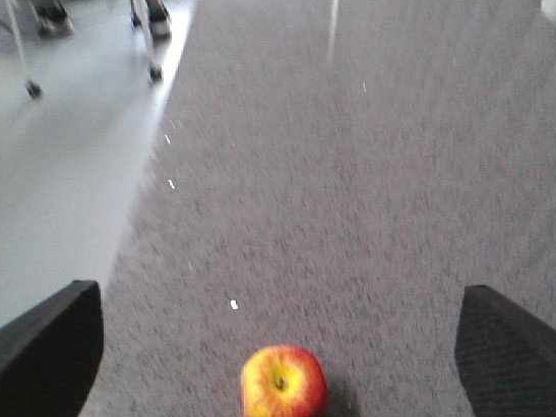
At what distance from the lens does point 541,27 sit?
89.6cm

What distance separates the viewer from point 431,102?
73.6 cm

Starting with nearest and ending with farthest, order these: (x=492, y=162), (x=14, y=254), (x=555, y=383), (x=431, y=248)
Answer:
(x=555, y=383) < (x=431, y=248) < (x=492, y=162) < (x=14, y=254)

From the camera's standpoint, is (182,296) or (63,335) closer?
(63,335)

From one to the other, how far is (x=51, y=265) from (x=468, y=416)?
1.432 meters

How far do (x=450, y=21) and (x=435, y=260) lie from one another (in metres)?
0.564

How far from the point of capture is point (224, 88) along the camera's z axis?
2.478 ft

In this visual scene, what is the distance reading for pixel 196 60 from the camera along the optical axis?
0.812m

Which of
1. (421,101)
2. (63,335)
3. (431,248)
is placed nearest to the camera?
(63,335)

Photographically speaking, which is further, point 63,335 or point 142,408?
point 142,408

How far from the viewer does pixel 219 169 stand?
0.633m

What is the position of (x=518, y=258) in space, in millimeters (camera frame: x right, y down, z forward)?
(259, 54, 542)

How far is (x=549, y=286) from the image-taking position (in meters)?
0.519

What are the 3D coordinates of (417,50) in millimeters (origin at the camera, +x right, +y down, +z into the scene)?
(234, -266, 837)

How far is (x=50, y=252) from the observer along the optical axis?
1.611 m

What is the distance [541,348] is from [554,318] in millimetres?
470

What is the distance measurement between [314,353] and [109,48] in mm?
2366

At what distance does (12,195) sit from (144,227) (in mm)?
1436

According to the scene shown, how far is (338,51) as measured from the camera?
836mm

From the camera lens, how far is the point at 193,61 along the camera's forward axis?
2.657ft

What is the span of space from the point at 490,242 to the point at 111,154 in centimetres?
165.1

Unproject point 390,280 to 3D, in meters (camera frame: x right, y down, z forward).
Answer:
(0.117, 0.075, 0.524)

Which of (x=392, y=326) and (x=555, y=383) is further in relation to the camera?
(x=392, y=326)
